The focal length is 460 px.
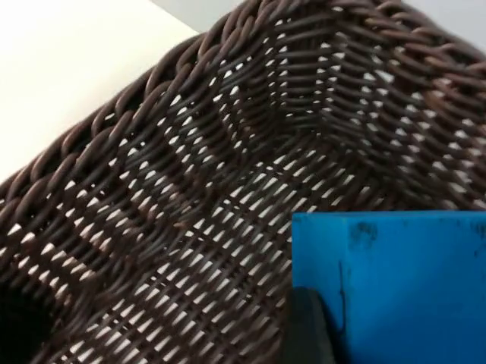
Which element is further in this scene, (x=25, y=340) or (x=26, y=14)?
(x=26, y=14)

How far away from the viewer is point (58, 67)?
0.502 m

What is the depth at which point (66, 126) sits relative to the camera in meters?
0.473

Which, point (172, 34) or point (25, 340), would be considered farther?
point (172, 34)

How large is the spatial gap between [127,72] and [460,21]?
332mm

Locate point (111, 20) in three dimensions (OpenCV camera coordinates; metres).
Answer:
(-0.149, -0.202, 0.536)

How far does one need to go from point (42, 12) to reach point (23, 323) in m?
0.472

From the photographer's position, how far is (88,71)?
0.503 metres

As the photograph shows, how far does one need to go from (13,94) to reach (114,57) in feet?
0.366

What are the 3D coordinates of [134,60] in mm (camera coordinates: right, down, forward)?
(-119, -149, 514)

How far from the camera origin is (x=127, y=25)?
534mm

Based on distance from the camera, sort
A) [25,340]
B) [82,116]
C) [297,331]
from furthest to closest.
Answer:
1. [82,116]
2. [25,340]
3. [297,331]

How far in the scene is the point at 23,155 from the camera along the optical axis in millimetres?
455

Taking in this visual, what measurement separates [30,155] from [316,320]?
428 mm

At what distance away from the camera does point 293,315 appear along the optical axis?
9.8cm

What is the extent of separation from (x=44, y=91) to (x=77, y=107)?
41 millimetres

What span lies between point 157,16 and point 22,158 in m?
0.227

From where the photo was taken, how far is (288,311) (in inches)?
3.95

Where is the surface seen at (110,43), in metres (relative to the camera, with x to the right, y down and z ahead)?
(-0.147, -0.170, 0.521)

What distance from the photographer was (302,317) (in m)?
0.096

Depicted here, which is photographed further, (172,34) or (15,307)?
(172,34)

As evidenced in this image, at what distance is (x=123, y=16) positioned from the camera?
21.22 inches

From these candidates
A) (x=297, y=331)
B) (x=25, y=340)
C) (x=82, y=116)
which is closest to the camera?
(x=297, y=331)
